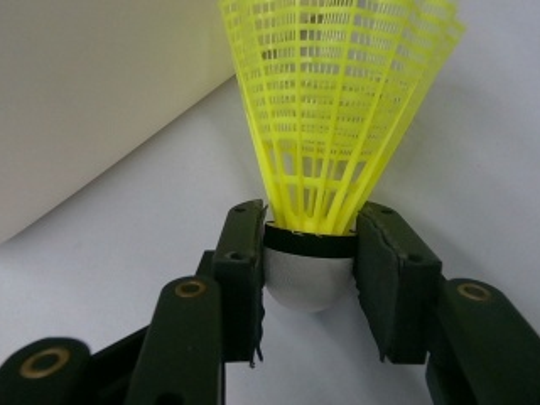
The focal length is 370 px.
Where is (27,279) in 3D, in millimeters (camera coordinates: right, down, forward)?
(-93, 29, 141)

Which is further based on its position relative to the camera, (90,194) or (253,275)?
(90,194)

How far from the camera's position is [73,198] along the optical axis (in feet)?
0.478

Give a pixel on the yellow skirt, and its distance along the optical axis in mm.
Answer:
[329, 102], 79 mm

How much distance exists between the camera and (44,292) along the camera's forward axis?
137mm

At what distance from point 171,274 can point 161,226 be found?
0.059 feet

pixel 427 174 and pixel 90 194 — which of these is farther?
pixel 90 194

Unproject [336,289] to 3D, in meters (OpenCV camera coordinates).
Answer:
(0.017, 0.022, 0.092)

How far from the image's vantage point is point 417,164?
0.401ft

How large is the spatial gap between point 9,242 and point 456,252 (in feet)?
0.542

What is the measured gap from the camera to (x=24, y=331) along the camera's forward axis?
5.31 inches

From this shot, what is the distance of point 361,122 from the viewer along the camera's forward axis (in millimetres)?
80

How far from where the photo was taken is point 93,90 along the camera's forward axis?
9.9 centimetres

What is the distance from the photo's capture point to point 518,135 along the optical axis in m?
0.118

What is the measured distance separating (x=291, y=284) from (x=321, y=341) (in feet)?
0.113

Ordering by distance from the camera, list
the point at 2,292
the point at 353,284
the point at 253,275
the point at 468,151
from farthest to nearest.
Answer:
the point at 2,292 > the point at 468,151 > the point at 353,284 > the point at 253,275

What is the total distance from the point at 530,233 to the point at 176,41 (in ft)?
0.389

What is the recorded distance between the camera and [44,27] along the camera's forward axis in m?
0.078
